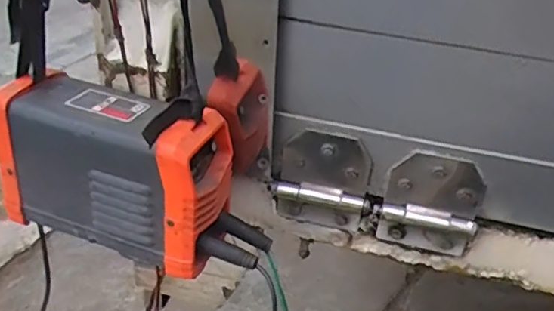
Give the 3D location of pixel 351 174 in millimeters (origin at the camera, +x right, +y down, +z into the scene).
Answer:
(85, 22, 659)

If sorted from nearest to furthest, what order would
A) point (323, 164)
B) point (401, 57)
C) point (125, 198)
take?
point (125, 198), point (323, 164), point (401, 57)

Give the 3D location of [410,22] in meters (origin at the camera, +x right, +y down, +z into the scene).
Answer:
(0.159, -0.159, 0.694)

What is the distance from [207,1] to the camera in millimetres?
615

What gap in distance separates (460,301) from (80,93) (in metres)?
1.59

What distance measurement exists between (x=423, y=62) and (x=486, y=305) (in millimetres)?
1337

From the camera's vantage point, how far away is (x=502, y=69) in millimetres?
789

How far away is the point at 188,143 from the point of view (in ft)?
1.82

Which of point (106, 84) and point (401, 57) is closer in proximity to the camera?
point (106, 84)

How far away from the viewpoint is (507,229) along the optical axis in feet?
2.15

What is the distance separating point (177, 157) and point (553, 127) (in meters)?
0.57

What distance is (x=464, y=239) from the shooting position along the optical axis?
668mm

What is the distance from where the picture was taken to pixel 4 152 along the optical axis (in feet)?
2.04

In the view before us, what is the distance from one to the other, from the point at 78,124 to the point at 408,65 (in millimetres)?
415

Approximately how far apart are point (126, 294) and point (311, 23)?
2079 mm

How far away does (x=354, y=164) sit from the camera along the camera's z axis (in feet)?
2.14

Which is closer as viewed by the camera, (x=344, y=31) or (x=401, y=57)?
(x=344, y=31)

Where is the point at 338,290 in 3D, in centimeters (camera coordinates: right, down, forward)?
(23.7, 51.9, 220.7)

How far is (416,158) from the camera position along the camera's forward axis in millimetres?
625

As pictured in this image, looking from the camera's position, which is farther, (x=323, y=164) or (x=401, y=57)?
(x=401, y=57)

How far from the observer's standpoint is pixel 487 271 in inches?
27.07

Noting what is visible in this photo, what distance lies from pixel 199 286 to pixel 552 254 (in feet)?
1.52

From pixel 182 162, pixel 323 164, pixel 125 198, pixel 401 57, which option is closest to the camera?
pixel 182 162
